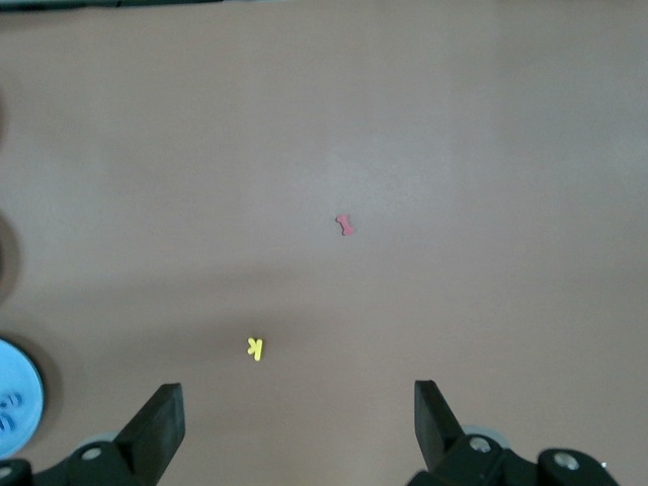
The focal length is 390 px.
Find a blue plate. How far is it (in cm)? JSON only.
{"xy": [21, 385], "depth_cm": 59.5}
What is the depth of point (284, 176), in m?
0.611
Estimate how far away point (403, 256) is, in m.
0.629
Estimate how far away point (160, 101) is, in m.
0.594
